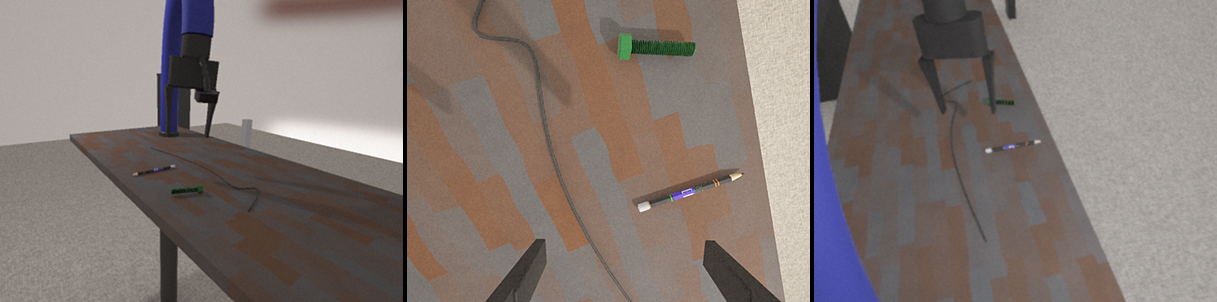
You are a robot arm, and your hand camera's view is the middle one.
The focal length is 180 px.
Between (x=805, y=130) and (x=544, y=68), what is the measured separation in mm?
1668

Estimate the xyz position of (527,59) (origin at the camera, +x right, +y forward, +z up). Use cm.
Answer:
(-7.6, 17.0, 8.7)

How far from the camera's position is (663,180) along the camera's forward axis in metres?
0.205

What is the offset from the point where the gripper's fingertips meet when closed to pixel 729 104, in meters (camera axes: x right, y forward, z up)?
(0.116, 0.077, 0.112)

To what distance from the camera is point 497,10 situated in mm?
160

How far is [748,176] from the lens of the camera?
8.24 inches

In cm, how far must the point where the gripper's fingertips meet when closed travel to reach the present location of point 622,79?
14.9

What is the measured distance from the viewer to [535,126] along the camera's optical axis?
0.185m

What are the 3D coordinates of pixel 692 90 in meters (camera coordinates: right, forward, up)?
(0.086, 0.185, 0.062)

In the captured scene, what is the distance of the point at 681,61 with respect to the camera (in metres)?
0.178

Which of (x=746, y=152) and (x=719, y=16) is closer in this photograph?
(x=719, y=16)

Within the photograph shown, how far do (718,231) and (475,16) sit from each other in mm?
340

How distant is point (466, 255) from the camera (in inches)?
8.40

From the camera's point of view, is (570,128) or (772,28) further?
(772,28)

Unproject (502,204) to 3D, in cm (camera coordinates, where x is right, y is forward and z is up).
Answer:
(-11.7, 20.1, -6.0)

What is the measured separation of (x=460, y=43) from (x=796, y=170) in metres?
1.785

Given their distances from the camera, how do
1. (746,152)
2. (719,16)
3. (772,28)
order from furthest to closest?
(772,28) → (746,152) → (719,16)

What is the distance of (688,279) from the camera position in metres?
0.238

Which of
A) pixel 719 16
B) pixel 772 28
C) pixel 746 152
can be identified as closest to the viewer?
pixel 719 16

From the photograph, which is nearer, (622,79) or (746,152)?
(622,79)

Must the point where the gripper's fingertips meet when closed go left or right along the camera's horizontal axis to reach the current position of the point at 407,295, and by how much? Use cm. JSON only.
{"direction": "left", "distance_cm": 25.5}

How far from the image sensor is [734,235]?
0.226 meters

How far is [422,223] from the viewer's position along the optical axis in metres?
0.201

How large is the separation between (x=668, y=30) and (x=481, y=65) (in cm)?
17.9

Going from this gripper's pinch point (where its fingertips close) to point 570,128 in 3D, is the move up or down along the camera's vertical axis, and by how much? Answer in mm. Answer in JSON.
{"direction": "up", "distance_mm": 87}

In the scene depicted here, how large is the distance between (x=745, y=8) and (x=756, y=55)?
259 mm

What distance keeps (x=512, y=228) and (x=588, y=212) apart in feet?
0.289
